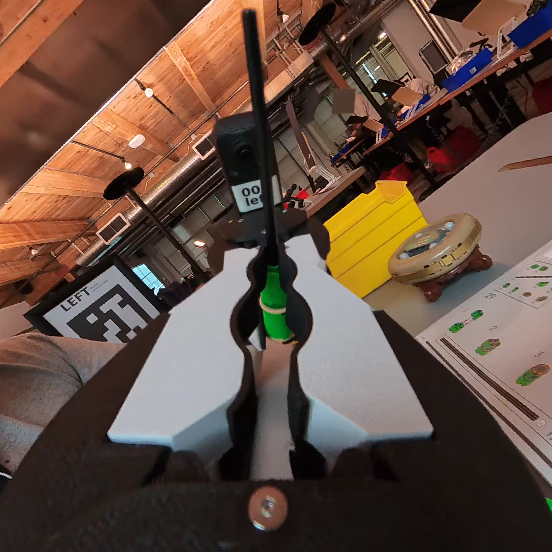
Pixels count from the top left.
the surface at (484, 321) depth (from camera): 282 mm.
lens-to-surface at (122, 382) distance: 75 mm.
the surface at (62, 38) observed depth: 2543 mm.
